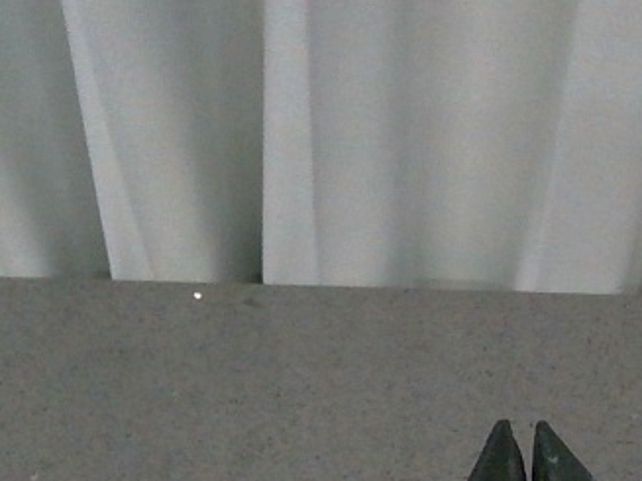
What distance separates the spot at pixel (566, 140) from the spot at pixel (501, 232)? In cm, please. 9.2 centimeters
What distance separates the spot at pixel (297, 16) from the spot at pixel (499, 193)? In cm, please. 19.6 centimeters
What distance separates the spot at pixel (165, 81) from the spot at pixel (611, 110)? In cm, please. 29.9 centimeters
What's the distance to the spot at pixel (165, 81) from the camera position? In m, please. 0.541 meters
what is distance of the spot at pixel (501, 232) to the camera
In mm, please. 592 millimeters
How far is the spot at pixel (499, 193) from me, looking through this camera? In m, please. 0.575 meters
